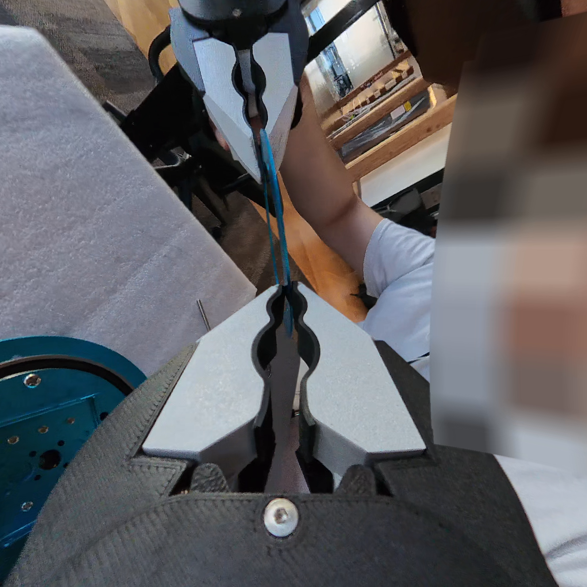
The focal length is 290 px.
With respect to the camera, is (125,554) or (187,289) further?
(187,289)

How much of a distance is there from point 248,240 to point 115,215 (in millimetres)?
1628

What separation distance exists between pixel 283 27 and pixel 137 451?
0.26 meters

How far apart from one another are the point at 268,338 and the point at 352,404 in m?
0.04

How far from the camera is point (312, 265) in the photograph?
2.60 m

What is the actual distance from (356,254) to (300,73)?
0.942 feet

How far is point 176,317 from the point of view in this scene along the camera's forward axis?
23.9 centimetres

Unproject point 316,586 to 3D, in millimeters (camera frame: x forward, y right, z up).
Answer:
(40, 3, -43)

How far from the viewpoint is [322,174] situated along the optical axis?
0.39 metres

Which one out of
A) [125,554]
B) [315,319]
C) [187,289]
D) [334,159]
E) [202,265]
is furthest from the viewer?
[334,159]

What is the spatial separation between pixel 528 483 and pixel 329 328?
276 millimetres

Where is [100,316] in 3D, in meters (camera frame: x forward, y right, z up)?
(0.188, -0.125, -0.016)

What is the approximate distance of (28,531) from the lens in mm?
106

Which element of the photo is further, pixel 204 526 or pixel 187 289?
pixel 187 289

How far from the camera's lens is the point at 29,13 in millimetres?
1133

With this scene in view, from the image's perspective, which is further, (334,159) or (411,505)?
(334,159)

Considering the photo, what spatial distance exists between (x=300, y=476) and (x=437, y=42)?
1.25 meters

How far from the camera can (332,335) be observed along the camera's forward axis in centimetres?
9.8

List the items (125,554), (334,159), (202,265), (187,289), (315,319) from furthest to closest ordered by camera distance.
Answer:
(334,159) → (202,265) → (187,289) → (315,319) → (125,554)

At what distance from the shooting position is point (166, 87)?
577 mm

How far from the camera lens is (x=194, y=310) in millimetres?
257

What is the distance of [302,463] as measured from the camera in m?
0.30

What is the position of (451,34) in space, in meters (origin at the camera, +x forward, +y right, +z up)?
(0.810, 0.405, 0.660)
